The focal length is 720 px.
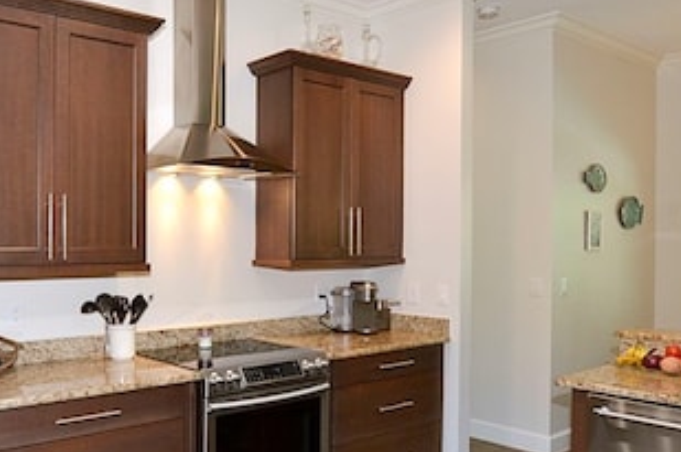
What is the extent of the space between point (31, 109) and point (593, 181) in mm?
4049

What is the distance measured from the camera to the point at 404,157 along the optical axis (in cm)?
458

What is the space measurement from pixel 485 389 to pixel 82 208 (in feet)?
11.4

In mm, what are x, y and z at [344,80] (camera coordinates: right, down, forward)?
(10, -815, 4182)

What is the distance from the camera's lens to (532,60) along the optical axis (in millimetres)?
5212

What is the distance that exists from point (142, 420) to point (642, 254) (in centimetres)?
467

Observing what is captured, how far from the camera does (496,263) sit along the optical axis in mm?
5342

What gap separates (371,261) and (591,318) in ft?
6.84

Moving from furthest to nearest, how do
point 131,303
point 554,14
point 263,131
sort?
point 554,14 > point 263,131 > point 131,303

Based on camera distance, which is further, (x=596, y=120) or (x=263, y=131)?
(x=596, y=120)

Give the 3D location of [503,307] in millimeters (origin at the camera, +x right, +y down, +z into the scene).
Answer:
(1159, 603, 5284)

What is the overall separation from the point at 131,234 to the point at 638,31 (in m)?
4.17

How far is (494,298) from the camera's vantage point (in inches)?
210

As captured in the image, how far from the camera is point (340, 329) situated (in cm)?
429

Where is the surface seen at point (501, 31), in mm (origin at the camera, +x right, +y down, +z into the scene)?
(1116, -1355, 5367)

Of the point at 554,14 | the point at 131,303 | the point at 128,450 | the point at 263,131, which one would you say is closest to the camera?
the point at 128,450

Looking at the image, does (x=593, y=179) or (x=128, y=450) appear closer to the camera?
(x=128, y=450)

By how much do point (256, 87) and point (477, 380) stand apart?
109 inches

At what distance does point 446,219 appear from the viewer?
4364 millimetres

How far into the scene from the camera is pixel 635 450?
9.23 ft

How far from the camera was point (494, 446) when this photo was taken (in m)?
5.20

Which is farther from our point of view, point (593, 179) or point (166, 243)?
point (593, 179)

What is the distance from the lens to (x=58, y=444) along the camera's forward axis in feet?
8.26
